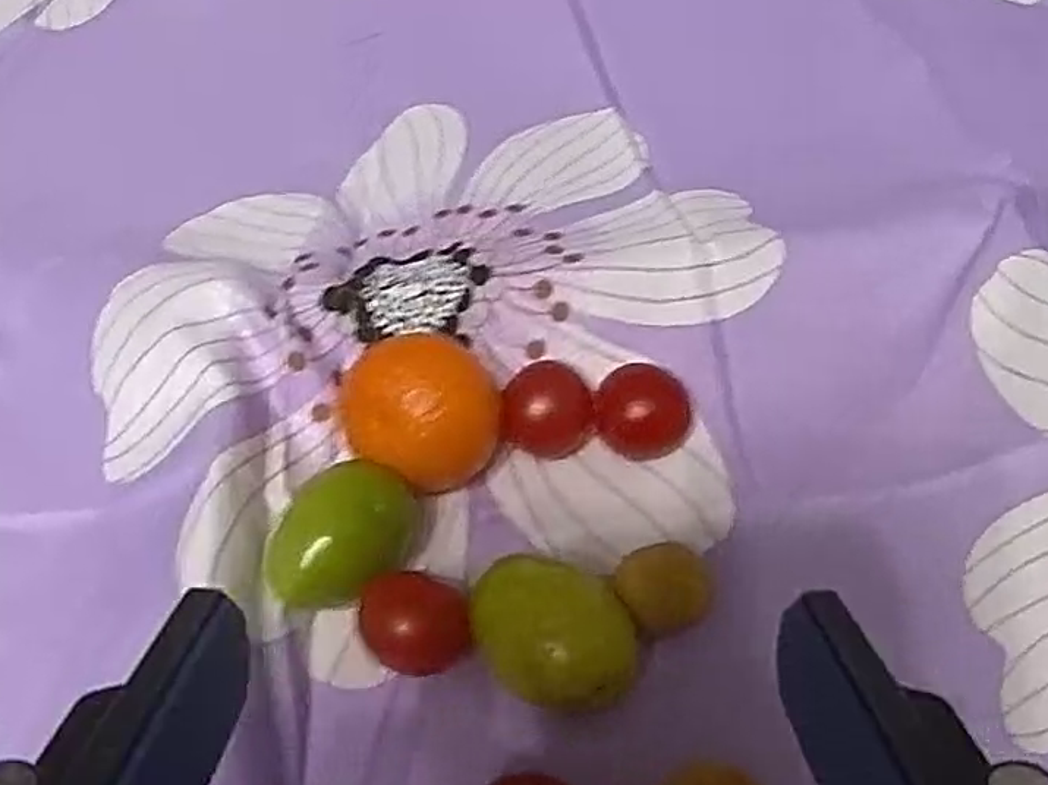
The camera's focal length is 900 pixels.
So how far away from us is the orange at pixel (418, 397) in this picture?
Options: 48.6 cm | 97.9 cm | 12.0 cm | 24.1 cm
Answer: 24.1 cm
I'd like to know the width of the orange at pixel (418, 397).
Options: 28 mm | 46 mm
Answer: 46 mm
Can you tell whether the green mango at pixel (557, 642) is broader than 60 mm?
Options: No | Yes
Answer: No
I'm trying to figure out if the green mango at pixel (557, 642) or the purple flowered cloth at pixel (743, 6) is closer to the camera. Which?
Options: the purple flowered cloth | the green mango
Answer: the green mango
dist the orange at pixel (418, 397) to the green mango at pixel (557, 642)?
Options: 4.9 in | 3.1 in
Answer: 3.1 in
